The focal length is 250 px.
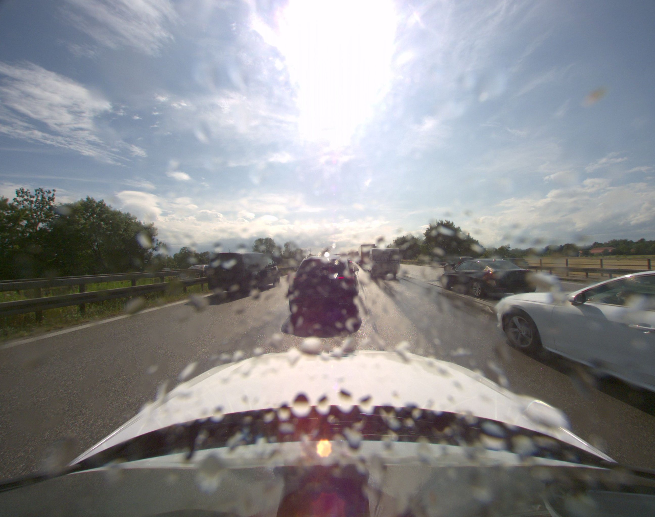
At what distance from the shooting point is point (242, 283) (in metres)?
10.4

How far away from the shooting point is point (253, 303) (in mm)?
8710

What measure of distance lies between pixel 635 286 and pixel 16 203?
4127 cm

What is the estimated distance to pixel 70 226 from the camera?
27.4 meters

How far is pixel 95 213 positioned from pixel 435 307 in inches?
1562

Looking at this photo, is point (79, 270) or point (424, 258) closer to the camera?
point (79, 270)

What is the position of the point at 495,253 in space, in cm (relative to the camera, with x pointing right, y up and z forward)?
(2766, 54, 4150)

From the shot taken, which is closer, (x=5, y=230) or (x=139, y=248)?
(x=5, y=230)

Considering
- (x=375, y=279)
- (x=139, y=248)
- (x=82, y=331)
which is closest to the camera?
(x=82, y=331)

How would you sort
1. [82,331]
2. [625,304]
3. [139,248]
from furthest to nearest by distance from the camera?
[139,248] > [82,331] > [625,304]

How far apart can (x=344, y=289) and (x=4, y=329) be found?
297 inches

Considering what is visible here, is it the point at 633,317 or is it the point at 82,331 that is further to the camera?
the point at 82,331

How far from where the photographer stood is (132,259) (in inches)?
1408

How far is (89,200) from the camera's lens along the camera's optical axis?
97.8 feet

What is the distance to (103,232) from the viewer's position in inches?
1140

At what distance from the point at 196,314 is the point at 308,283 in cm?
366

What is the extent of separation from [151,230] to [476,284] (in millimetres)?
45290

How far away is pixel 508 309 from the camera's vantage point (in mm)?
4199

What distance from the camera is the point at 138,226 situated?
33.3 m

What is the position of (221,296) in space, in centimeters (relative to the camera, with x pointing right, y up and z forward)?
(-474, -168, 1051)

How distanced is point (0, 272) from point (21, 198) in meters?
10.1

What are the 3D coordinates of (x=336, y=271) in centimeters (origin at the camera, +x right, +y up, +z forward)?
(12, -35, 607)

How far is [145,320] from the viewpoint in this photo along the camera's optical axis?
6.34 m
